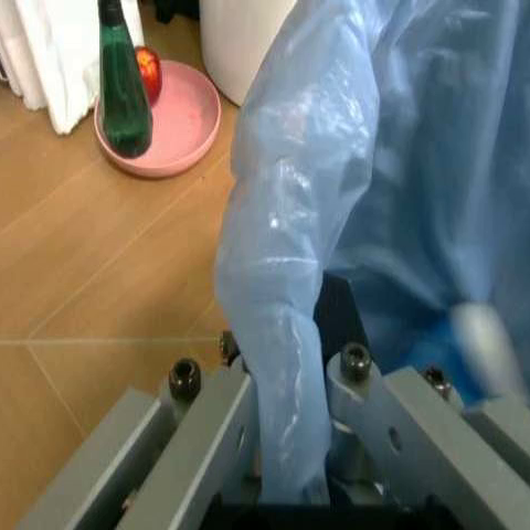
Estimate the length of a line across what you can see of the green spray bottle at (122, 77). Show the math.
Actual size ≈ 5.9 cm
Edge pixels: (99, 81), (141, 75)
Size in pixels = √((141 - 99)² + (81 - 75)²) = 42 px
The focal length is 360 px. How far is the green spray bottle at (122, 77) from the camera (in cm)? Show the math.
Distance = focal length · actual size / size in pixels = 360 · 5.9 / 42 = 50.6 cm
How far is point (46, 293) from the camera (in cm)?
47.4
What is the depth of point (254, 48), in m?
0.574
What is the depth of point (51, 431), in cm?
40.6
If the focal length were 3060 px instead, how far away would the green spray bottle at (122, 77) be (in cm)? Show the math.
Distance = focal length · actual size / size in pixels = 3060 · 5.9 / 42 = 429.9 cm
